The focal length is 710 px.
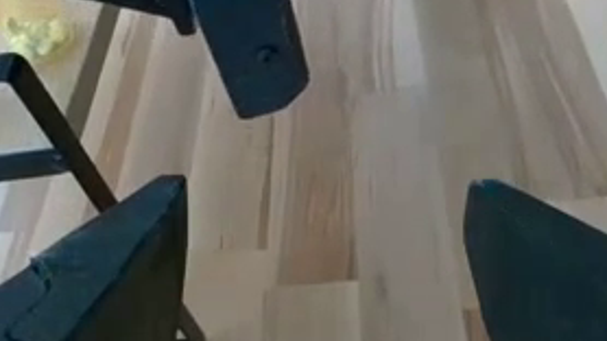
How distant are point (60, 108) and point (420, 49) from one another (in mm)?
247

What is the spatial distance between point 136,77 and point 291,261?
0.183m

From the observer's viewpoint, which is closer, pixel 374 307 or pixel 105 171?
pixel 374 307

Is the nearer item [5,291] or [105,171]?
[5,291]

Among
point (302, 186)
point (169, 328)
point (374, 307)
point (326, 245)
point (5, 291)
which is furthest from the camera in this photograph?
point (302, 186)

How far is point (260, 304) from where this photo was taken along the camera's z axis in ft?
1.092

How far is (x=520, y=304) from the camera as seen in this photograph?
93mm

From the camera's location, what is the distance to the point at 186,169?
39.5 centimetres

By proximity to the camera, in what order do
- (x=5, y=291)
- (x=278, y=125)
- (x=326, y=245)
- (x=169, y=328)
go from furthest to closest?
(x=278, y=125), (x=326, y=245), (x=169, y=328), (x=5, y=291)

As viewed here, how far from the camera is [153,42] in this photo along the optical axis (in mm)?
475

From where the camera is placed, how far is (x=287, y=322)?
1.065 feet

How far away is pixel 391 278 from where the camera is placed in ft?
1.073

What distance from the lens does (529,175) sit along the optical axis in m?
0.345

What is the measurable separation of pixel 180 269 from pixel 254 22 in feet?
0.242

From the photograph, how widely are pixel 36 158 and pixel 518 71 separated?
0.884 feet

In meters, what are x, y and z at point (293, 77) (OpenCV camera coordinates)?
(-0.003, -0.022, 0.168)

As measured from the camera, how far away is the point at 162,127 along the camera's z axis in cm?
42.0

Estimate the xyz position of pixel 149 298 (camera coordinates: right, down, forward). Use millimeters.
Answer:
(-18, 15, 84)

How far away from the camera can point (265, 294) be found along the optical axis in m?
0.336

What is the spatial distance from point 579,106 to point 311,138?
0.459 ft

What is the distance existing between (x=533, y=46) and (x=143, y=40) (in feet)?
0.837

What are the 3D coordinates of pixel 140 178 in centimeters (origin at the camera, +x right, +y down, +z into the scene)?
(-9.2, 0.4, 39.9)

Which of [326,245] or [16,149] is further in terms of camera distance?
[326,245]
